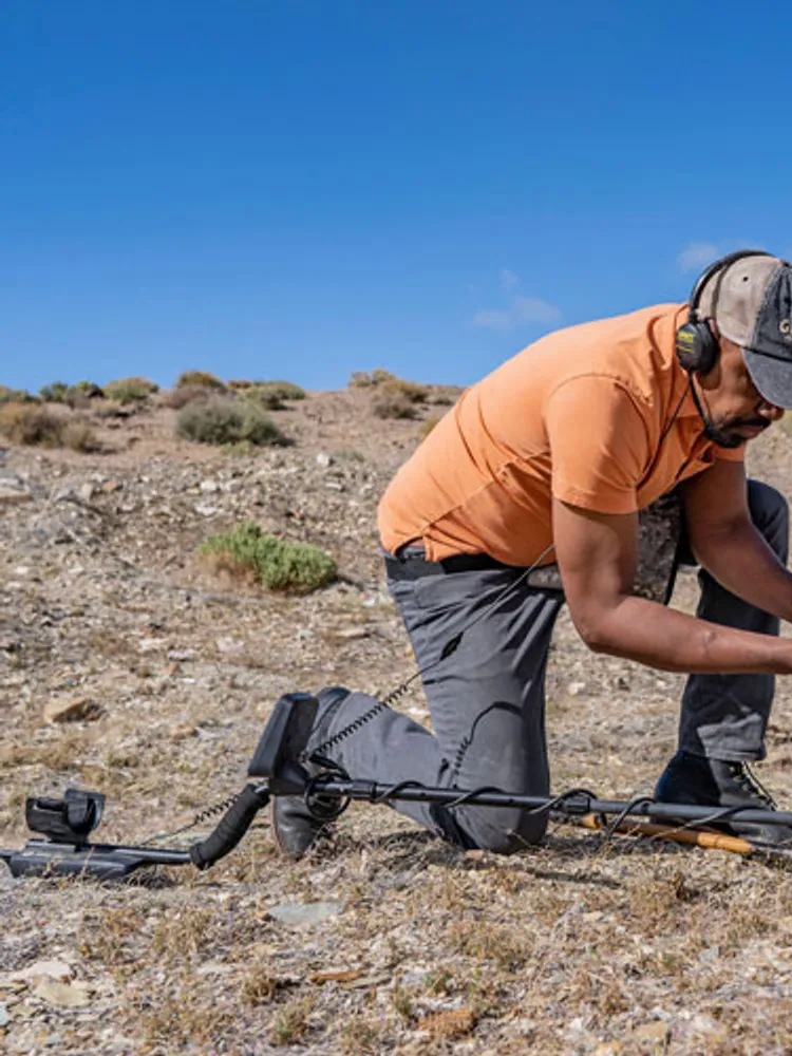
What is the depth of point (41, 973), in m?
2.459
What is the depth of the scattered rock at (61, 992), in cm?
236.3
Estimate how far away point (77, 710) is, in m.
5.410
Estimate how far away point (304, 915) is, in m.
2.811
